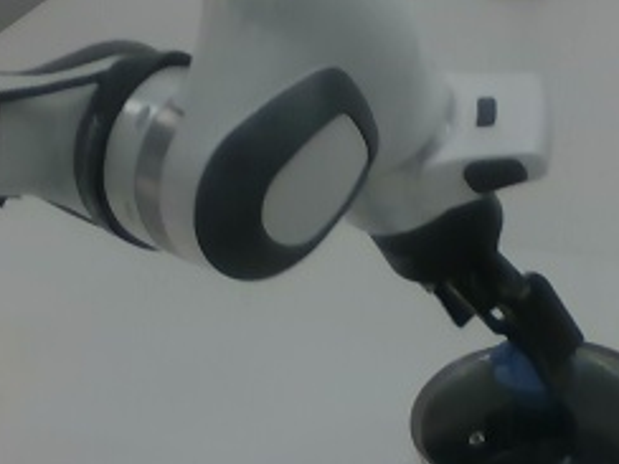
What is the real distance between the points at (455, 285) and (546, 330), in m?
0.062
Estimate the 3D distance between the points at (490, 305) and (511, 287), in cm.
3.4
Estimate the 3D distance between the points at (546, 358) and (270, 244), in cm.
22.5
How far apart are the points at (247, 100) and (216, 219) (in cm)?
5.8
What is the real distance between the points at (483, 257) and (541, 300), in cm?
4.1
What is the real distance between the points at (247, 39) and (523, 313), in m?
0.241
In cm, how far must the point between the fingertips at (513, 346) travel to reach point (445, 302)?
5.2
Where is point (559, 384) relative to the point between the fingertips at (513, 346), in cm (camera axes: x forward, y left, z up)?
-4.6, -2.1, -2.2
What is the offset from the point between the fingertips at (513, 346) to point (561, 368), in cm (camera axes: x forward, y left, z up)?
-5.5, -2.1, -1.2
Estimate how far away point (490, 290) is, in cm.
88.2
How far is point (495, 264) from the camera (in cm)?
87.9
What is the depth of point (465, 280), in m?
0.897
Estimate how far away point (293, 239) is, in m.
0.743
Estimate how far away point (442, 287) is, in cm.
98.3
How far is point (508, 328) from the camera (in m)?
0.903
